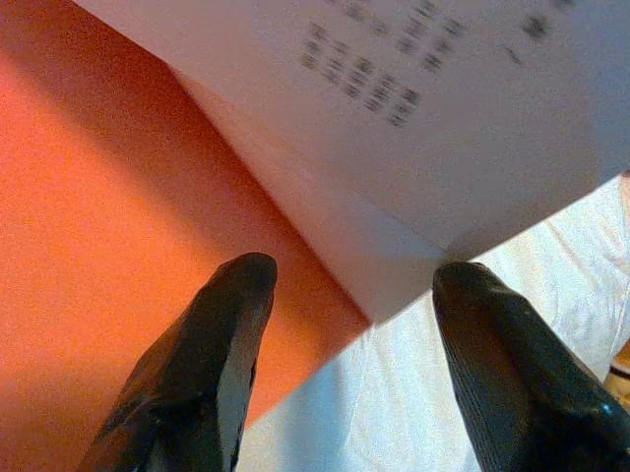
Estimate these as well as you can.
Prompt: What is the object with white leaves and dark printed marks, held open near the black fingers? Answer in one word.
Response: Book

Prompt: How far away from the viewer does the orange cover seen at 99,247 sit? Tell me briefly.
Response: Approximately 11.3 cm.

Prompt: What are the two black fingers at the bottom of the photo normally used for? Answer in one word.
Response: Gripping

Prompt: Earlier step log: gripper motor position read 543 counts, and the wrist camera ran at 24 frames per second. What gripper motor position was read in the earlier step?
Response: 543 counts

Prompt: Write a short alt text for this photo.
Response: Two black gripper fingers near white printed pages and a flat orange surface, with pale cloth below.

